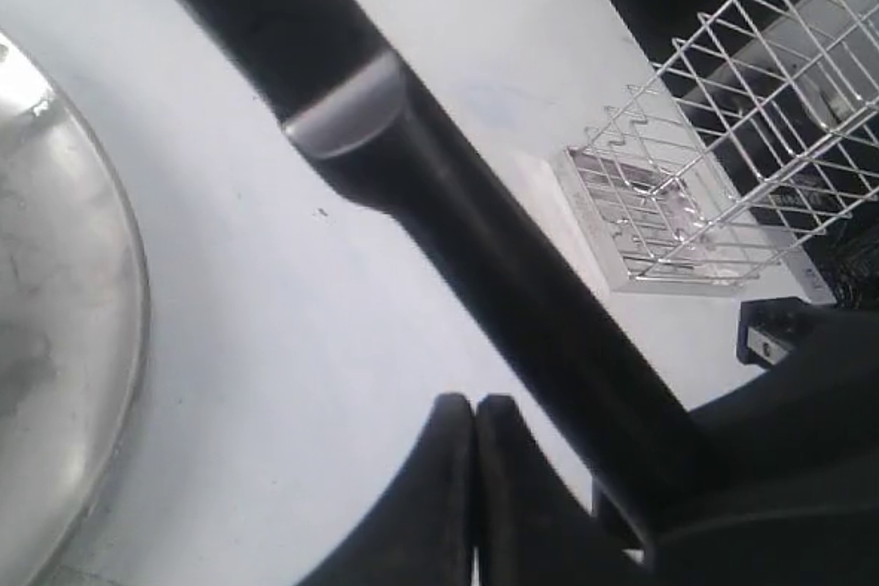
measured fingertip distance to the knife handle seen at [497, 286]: 3.1 cm
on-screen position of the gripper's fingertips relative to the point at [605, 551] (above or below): above
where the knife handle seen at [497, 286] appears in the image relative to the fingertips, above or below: above
